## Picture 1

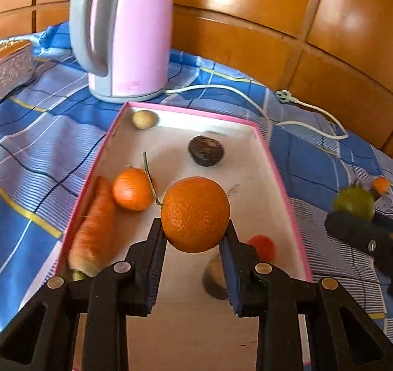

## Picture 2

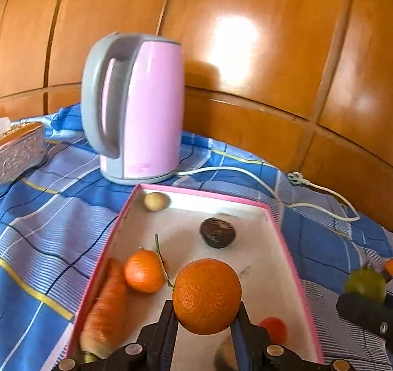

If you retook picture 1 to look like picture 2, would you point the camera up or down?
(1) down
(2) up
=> 2
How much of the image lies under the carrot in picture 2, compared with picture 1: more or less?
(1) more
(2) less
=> 2
